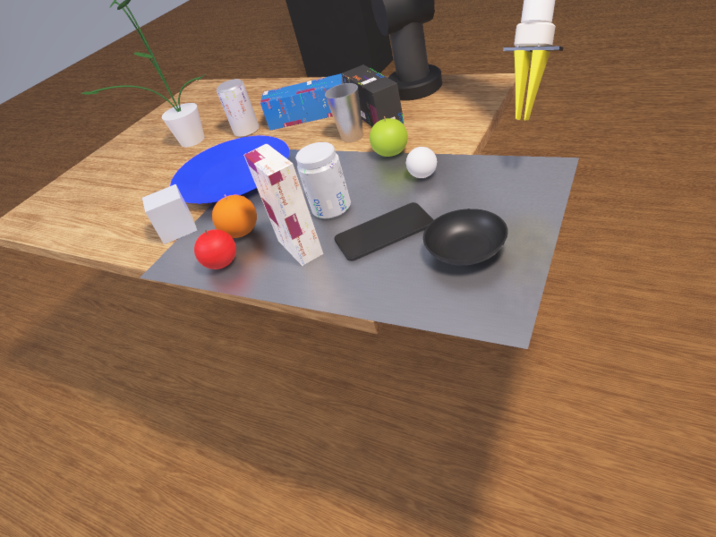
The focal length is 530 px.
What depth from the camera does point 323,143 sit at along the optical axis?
0.92 m

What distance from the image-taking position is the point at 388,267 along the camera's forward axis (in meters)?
0.83

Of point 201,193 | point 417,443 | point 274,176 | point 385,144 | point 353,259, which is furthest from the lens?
point 417,443

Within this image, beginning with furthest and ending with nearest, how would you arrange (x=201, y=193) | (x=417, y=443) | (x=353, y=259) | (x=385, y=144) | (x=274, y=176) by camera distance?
1. (x=417, y=443)
2. (x=201, y=193)
3. (x=385, y=144)
4. (x=353, y=259)
5. (x=274, y=176)

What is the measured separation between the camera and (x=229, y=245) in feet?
2.93

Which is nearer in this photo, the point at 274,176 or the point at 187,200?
the point at 274,176

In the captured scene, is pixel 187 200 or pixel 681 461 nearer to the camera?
pixel 187 200

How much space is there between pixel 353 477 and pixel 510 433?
1.316 ft

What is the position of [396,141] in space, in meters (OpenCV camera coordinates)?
(0.076, -0.246, 1.037)

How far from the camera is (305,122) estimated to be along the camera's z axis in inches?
50.86

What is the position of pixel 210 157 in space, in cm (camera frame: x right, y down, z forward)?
(-34.0, -25.5, 123.2)

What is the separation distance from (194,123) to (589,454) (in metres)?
1.22

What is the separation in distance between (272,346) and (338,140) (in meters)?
0.78

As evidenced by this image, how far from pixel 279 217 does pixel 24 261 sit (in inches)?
84.55

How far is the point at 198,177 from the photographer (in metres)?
1.19

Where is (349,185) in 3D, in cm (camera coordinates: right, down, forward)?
(-1.6, -16.0, 103.2)

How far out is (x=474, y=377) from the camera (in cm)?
145.1

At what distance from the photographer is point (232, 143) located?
4.106 feet

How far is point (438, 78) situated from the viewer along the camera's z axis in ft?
4.09

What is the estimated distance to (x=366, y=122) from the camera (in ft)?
3.99

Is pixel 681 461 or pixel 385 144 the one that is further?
pixel 681 461

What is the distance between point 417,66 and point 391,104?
0.16 meters

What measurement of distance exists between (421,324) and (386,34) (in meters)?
0.75
